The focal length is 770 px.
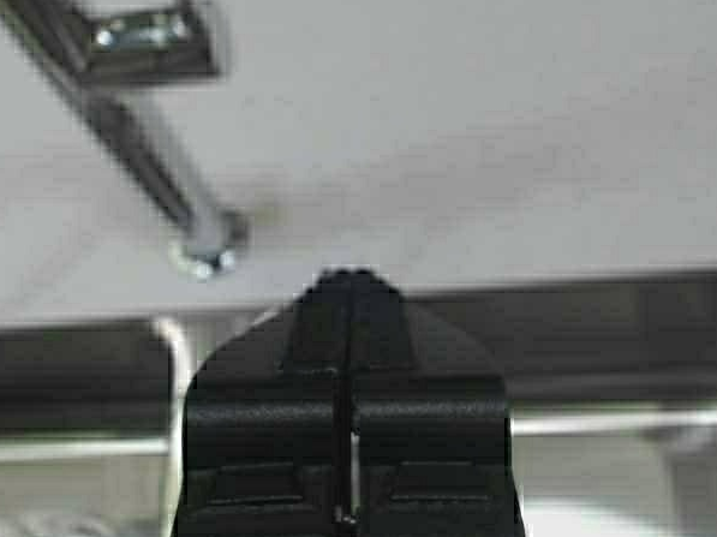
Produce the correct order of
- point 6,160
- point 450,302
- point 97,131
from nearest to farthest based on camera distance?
point 97,131, point 450,302, point 6,160

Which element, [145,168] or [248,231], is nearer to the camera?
[145,168]

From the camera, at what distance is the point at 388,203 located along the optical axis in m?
0.518

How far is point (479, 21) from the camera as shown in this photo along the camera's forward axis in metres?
0.574

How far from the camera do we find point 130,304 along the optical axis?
0.523 meters

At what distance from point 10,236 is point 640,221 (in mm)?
443

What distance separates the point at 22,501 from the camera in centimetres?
62.4

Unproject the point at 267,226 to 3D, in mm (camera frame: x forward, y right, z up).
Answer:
(530, -62, 29)

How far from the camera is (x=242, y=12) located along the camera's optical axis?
24.87 inches

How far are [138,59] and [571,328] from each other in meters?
0.322

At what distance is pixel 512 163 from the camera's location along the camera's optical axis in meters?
0.512

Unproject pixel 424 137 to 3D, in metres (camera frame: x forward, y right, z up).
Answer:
(0.536, 0.046, 0.091)

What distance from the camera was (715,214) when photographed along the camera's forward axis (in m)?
0.473

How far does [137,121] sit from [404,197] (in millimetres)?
185

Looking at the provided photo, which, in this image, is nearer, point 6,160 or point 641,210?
point 641,210

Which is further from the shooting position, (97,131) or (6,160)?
(6,160)

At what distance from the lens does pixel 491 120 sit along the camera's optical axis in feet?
1.742

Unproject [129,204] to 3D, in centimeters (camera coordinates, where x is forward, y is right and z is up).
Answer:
(56.3, -16.6, 4.6)

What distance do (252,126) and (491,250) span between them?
8.14 inches

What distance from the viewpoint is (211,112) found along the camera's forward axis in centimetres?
58.8

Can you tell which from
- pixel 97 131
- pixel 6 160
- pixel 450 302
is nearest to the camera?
pixel 97 131

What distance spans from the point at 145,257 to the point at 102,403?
16.1 cm

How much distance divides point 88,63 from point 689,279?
358 mm
